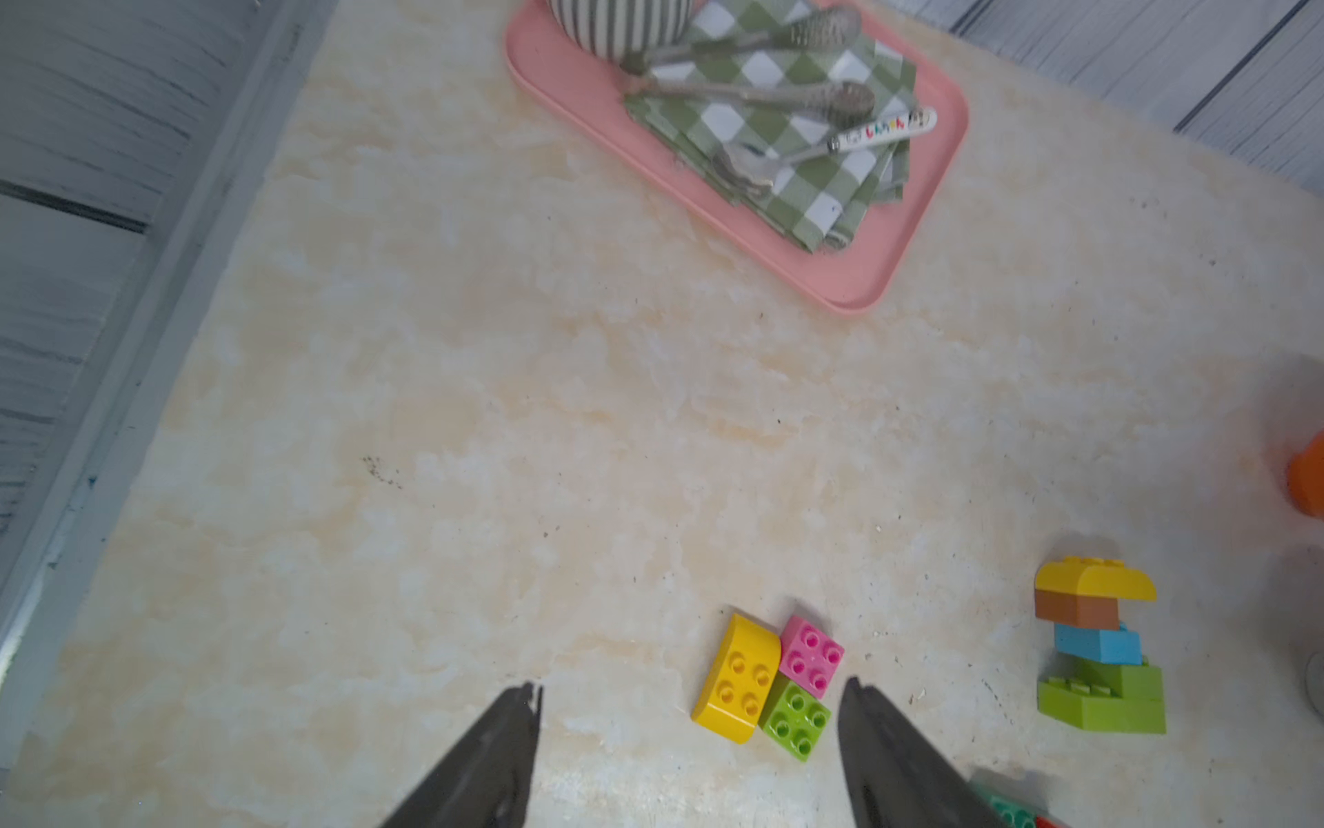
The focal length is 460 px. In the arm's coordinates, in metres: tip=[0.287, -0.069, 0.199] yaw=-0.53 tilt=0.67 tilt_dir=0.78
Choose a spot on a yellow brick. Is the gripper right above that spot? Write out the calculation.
Yellow brick: at (742, 674)
Going straight down, the gripper lands at: (615, 587)
Error right in the image ≈ 0.072 m
Error up in the image ≈ -0.044 m
Image right, in the arm's axes = (cos(yaw), sin(yaw)) = (cos(-0.53), sin(-0.53)) = (0.863, -0.506)
Image up, in the arm's axes = (-sin(yaw), cos(yaw)) = (0.506, 0.863)
Move = error right * image right + error up * image up = 0.072 * (0.863, -0.506) + (-0.044) * (0.506, 0.863) = (0.040, -0.074) m
Goal = tip + move = (0.287, -0.069) + (0.040, -0.074) = (0.327, -0.143) m
Distance to move = sqrt(0.040^2 + (-0.074)^2) = 0.084 m
Lined up (within 0.02 m)? 0.084 >= 0.02, so no
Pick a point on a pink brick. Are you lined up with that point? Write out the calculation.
Pink brick: at (811, 653)
Going straight down, the gripper lands at: (615, 587)
Error right in the image ≈ 0.114 m
Error up in the image ≈ -0.035 m
Image right, in the arm's axes = (cos(yaw), sin(yaw)) = (cos(-0.53), sin(-0.53)) = (0.863, -0.506)
Image up, in the arm's axes = (-sin(yaw), cos(yaw)) = (0.506, 0.863)
Move = error right * image right + error up * image up = 0.114 * (0.863, -0.506) + (-0.035) * (0.506, 0.863) = (0.081, -0.088) m
Goal = tip + move = (0.287, -0.069) + (0.081, -0.088) = (0.368, -0.157) m
Distance to move = sqrt(0.081^2 + (-0.088)^2) = 0.120 m
Lined up (within 0.02 m)? 0.120 >= 0.02, so no
